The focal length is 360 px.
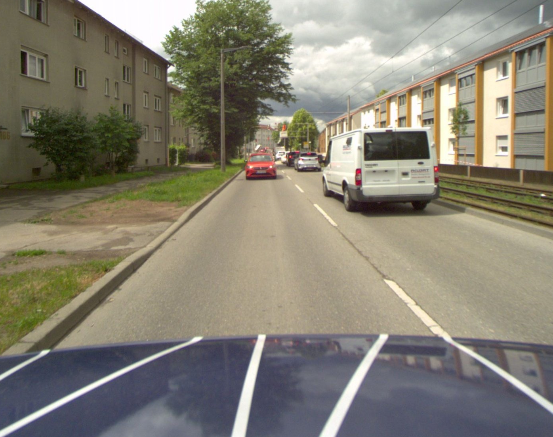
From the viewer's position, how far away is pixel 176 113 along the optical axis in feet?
113

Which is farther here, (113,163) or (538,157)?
(538,157)

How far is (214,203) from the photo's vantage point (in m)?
11.8

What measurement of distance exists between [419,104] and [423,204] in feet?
113

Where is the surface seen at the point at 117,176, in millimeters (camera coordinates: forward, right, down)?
(19376, -8832, -2338)

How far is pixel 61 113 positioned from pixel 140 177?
16.4 ft

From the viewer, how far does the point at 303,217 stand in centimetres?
926

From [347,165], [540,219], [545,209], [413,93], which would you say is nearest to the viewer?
[347,165]

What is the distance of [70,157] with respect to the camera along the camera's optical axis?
14200mm

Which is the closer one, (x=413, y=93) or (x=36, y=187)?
(x=36, y=187)

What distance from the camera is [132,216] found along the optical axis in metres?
9.00

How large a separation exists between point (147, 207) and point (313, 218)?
4.74 meters

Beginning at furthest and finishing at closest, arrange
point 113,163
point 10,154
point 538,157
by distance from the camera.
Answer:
point 538,157, point 113,163, point 10,154

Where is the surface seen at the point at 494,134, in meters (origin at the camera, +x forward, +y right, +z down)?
(25.99, 15.67, -6.12)

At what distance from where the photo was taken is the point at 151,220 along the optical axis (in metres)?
8.61

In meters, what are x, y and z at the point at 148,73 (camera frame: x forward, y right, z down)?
(26.03, -10.02, -11.20)

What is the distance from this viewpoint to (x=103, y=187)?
50.1 ft

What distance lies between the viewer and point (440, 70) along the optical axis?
1564 inches

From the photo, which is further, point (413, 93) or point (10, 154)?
point (413, 93)

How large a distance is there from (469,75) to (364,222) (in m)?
25.5

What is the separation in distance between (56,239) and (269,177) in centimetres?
1609

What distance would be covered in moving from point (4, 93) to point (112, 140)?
4811 mm

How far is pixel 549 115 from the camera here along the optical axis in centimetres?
2031
